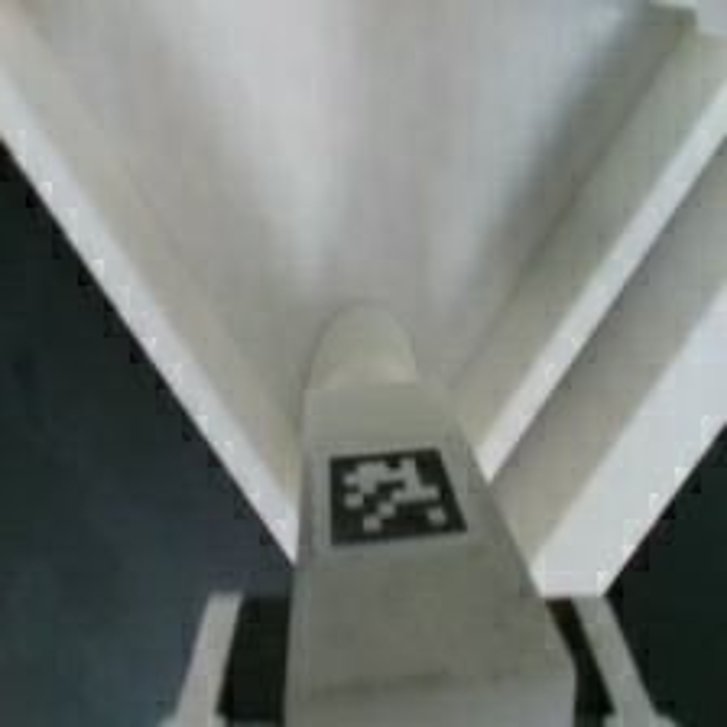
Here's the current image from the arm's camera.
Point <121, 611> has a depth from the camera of 6.3 inches.
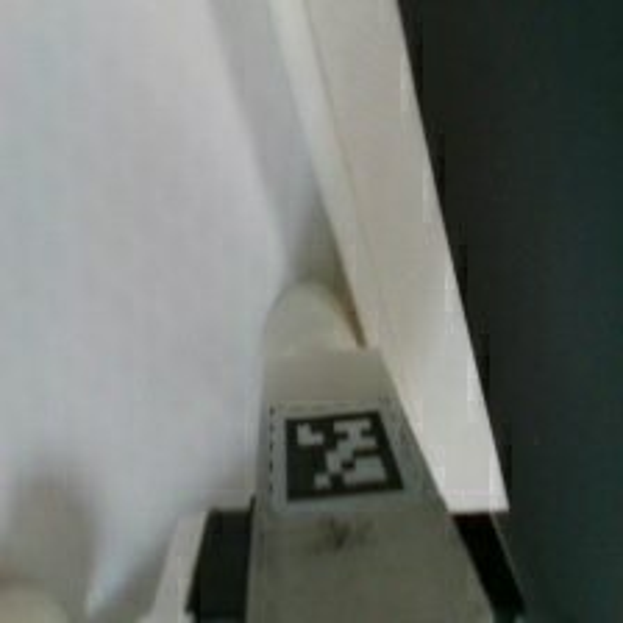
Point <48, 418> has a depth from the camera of 5.6 inches.
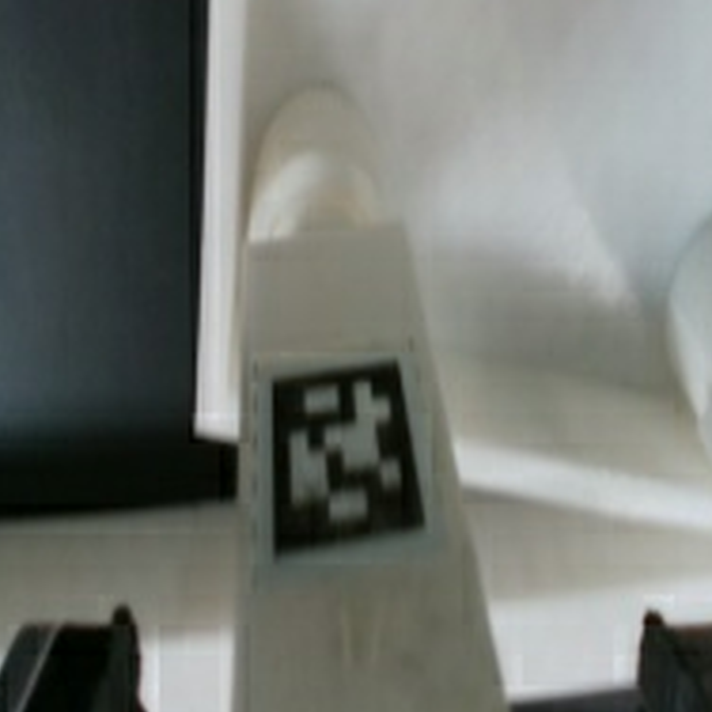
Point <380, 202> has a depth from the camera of 5.0 inches.
